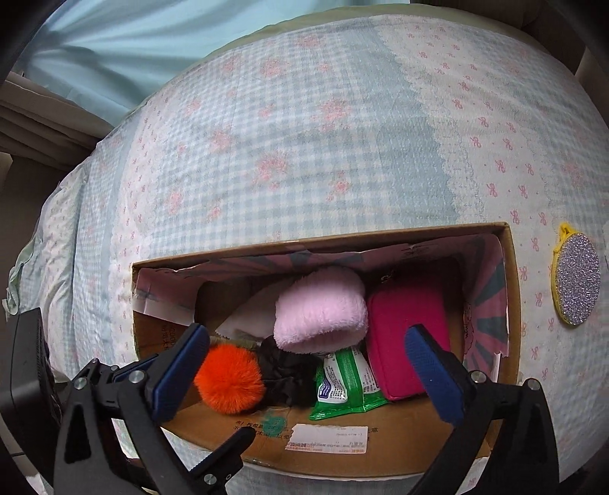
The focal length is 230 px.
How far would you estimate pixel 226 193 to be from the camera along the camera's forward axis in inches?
11.08

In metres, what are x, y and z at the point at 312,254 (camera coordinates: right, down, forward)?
(0.005, -0.004, 0.147)

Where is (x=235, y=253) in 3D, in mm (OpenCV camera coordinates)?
(-48, -5, 155)

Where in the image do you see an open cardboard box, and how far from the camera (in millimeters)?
[324,242], 135 millimeters

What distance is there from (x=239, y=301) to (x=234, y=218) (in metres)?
0.100

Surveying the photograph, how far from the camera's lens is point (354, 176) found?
0.232 m

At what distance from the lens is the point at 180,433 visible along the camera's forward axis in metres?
0.154

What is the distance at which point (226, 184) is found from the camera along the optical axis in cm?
28.3

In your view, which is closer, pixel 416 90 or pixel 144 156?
pixel 416 90

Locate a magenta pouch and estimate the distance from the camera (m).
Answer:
[396,331], 0.161 m

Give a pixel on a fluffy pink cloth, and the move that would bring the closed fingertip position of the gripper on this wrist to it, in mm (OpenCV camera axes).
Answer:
[320, 305], offset (9, -7, 28)

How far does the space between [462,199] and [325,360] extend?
0.207 meters

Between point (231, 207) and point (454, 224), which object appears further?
point (231, 207)

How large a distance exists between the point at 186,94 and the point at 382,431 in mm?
622

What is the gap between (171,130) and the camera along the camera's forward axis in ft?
1.154

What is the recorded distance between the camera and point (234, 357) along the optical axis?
200 mm

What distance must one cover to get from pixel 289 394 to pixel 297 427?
0.112 feet

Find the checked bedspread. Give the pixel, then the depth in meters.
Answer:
[305,133], 0.254 meters

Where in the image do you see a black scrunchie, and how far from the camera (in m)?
(284, 375), 0.196 m

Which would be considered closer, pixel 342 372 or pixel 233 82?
pixel 342 372

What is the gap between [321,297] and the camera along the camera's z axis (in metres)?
0.160

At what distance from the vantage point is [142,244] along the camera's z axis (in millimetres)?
334

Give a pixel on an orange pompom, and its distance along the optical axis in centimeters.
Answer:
[228, 379], 18.5 centimeters
